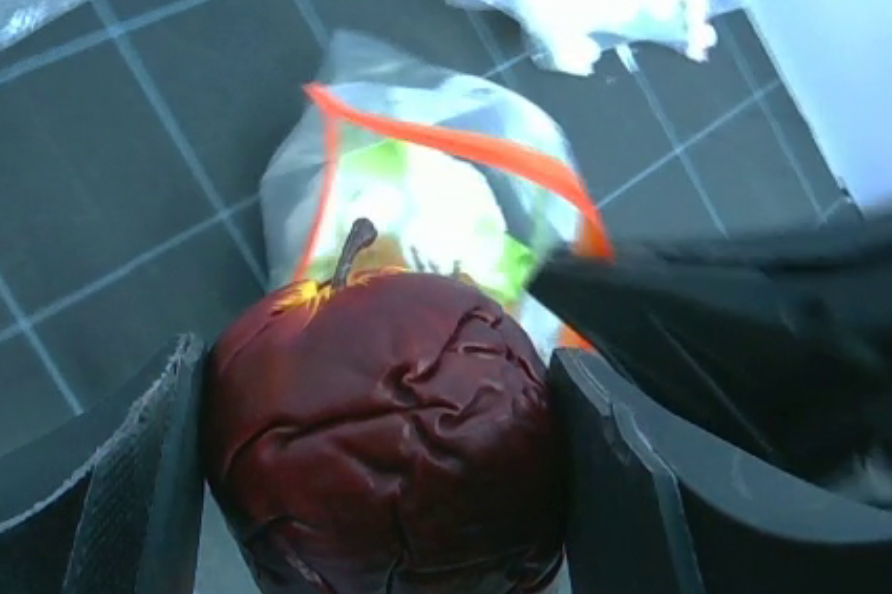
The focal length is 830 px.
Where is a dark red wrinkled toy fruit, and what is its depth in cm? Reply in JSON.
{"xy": [387, 446], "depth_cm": 11.7}
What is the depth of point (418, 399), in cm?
11.9
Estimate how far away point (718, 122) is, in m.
0.60
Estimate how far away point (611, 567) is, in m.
0.11
